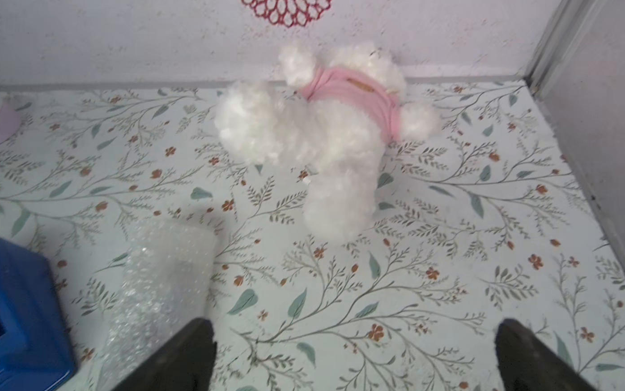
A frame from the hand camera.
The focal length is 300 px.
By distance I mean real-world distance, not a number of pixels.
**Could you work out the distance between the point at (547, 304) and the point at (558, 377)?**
33.5cm

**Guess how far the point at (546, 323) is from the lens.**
30.8cm

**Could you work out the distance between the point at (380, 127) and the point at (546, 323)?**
28.1cm

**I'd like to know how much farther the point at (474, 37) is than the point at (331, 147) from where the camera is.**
12.8cm

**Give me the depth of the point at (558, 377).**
6.6cm

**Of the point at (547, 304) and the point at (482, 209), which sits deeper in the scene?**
the point at (482, 209)

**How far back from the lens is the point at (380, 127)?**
38.1cm

